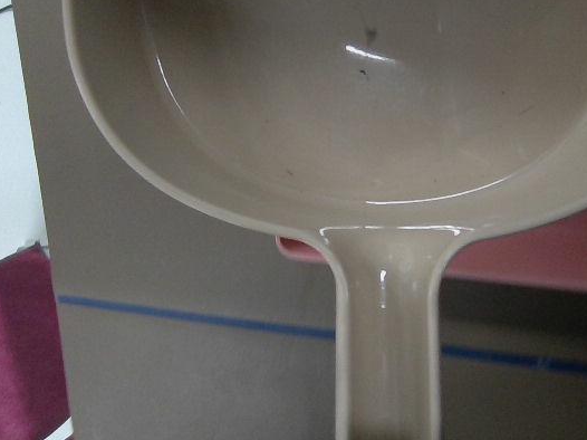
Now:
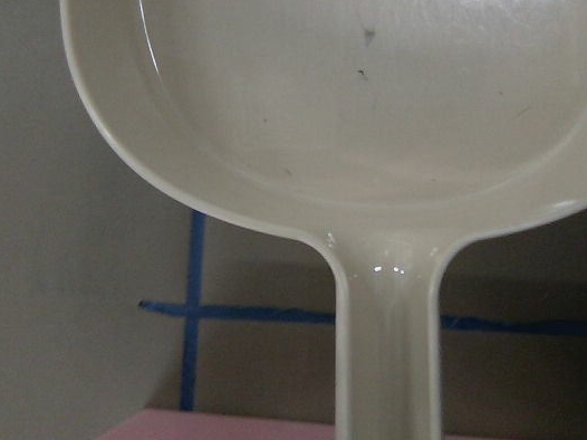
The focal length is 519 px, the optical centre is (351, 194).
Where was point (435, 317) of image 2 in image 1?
moved
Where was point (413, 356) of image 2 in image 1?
moved
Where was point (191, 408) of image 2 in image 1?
out of view
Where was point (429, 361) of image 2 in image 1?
moved
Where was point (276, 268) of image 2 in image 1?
out of view
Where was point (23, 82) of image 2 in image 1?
out of view
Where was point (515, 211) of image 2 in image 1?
moved
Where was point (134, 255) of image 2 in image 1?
out of view
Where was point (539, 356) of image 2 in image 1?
out of view
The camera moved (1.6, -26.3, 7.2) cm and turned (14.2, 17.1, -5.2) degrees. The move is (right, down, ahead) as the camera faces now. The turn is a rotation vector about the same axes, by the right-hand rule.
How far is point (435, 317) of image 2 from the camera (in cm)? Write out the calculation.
In image 1: it moved, so can't triangulate
Estimated depth: about 14.2 cm
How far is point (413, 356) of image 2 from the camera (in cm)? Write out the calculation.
In image 1: it moved, so can't triangulate
Estimated depth: about 14.1 cm
